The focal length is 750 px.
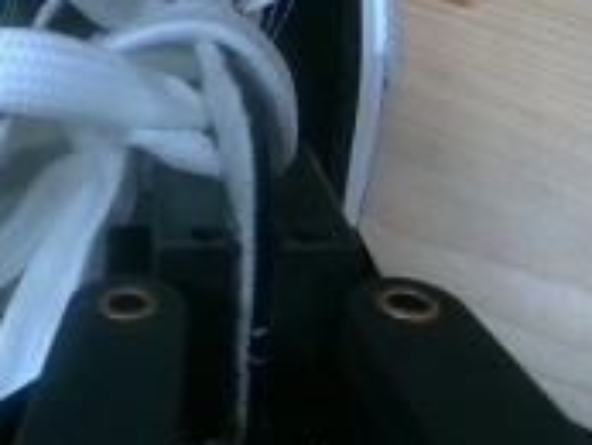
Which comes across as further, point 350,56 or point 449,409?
point 350,56

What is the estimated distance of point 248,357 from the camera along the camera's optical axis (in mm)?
86

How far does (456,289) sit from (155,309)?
0.429ft

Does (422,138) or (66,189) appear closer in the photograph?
(66,189)

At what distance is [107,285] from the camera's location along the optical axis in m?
0.075

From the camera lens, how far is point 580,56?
21.6cm

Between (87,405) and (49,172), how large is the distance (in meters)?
0.050

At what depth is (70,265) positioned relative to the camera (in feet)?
0.310

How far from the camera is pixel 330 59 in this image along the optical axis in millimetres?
133

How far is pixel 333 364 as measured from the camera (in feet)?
0.266

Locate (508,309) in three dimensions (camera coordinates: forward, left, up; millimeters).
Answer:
(192, -49, -20)

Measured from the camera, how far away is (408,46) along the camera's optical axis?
0.699ft

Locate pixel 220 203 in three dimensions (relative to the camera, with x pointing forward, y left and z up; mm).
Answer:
(89, 9, 2)

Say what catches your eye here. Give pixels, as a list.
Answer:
- laces [111,87]

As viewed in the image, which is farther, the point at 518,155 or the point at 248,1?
the point at 518,155

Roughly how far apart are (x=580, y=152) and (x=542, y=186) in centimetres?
1.4

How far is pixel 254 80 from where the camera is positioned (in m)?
0.100
